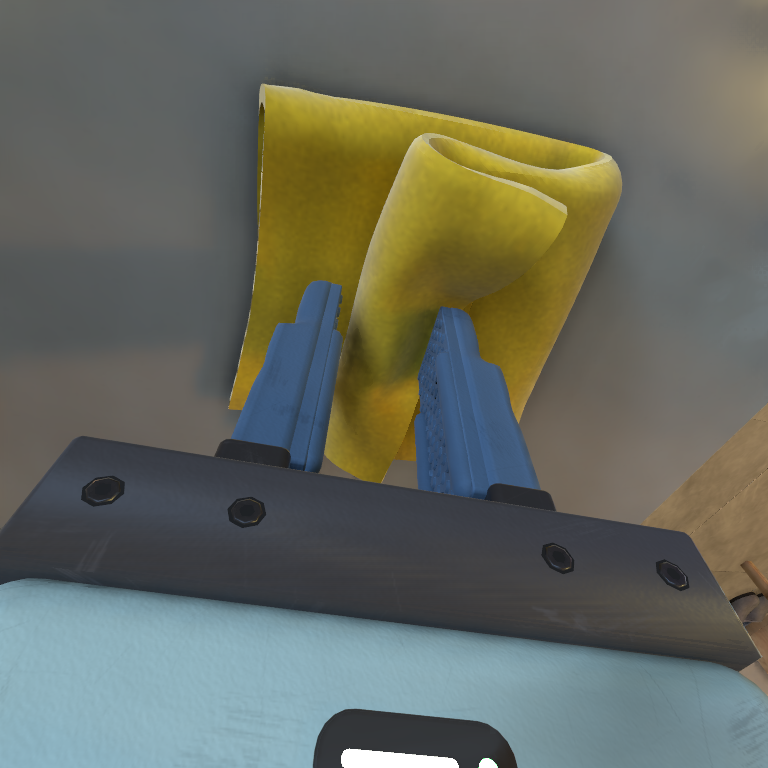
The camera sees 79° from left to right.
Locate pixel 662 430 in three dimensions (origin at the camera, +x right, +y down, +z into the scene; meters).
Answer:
(0.158, 0.026, 0.263)

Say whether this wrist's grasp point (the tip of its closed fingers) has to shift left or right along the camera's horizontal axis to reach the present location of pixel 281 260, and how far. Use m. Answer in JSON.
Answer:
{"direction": "left", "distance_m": 0.033}

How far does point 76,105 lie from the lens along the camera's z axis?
12.8cm

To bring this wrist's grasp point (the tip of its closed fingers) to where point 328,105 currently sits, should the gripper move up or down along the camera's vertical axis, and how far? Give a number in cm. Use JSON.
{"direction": "up", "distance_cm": 6.0}

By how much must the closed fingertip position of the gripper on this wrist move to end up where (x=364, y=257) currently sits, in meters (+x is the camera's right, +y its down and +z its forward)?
(-0.006, -0.027, 0.007)

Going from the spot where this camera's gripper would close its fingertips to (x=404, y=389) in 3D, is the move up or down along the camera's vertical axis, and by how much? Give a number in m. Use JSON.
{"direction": "down", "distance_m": 0.019}

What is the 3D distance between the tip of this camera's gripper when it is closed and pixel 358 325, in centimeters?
0.8

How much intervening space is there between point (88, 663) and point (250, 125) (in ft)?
0.460

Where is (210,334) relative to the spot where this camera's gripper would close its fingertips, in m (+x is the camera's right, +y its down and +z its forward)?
(-0.066, -0.002, 0.026)

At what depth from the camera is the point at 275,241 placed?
0.149 m

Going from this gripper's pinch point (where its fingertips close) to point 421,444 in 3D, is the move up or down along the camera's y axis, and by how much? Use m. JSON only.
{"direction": "down", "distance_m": 0.034}

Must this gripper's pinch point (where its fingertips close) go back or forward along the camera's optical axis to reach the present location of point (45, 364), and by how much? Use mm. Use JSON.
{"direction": "forward", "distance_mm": 23}

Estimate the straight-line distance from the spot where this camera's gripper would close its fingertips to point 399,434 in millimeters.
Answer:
41

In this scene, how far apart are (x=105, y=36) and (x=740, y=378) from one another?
0.992 ft

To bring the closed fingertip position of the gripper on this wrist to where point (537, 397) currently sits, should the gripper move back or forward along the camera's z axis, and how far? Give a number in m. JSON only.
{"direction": "forward", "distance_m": 0.077}

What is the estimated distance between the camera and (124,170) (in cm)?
14.0

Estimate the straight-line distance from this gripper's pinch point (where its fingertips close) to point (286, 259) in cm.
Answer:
4.0

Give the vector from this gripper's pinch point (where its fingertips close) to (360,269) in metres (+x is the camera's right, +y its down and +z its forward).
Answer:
(-0.008, -0.023, 0.009)

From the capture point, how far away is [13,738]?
3.8 cm

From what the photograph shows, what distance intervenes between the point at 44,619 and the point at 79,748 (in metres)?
0.013
